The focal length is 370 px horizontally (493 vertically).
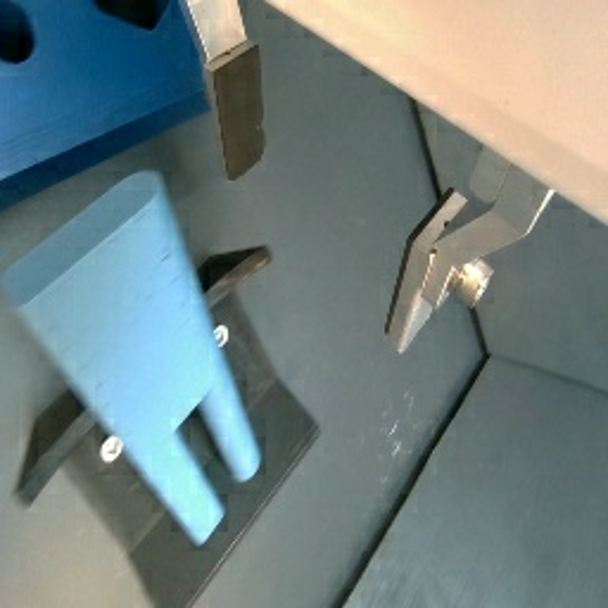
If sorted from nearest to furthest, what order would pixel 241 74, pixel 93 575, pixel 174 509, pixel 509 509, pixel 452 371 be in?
pixel 241 74, pixel 174 509, pixel 93 575, pixel 509 509, pixel 452 371

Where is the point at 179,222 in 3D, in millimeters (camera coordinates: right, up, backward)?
(-72, 38, -226)

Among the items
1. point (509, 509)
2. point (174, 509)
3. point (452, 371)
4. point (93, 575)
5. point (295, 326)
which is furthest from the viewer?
point (452, 371)

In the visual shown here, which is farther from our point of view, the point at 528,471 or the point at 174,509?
the point at 528,471

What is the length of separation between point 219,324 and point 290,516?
0.124 m

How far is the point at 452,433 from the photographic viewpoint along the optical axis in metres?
0.350

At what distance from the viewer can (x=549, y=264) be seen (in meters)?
0.342

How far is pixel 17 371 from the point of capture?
7.31 inches

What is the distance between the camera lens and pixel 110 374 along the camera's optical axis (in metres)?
0.127

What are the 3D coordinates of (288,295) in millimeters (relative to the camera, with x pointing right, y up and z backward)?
(-6, 4, -268)

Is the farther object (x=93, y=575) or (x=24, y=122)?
(x=93, y=575)

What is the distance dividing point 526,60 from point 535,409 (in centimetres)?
37.5

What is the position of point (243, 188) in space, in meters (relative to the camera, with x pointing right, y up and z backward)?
(-0.036, 0.058, -0.247)

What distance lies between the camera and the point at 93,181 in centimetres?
20.1

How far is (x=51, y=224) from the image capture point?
191 millimetres

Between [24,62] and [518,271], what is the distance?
0.383m

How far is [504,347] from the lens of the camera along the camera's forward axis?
381mm

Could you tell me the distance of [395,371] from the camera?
0.327 meters

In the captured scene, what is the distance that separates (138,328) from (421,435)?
29.2 cm

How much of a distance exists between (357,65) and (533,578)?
34.6 centimetres

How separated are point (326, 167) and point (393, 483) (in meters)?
0.214

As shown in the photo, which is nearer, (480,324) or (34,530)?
(34,530)

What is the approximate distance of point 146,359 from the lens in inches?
5.37
